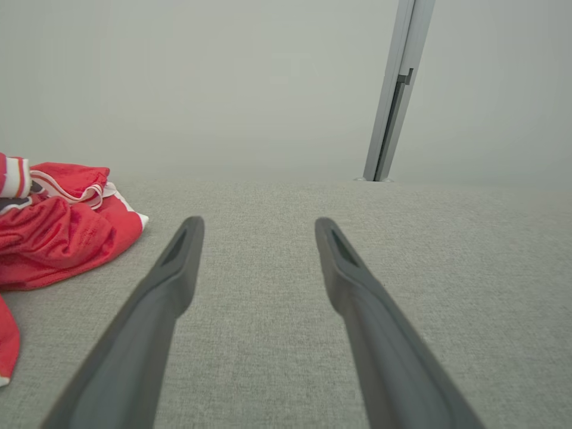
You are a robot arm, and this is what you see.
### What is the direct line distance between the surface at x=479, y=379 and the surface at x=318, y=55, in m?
Close to 0.623 m.

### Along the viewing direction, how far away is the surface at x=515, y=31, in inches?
23.5 in.

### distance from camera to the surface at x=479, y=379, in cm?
The depth is 19.6 cm.

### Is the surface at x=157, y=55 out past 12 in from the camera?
yes

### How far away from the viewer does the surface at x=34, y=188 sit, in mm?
Somewhere near 236 mm.

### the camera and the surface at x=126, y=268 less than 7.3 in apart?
no

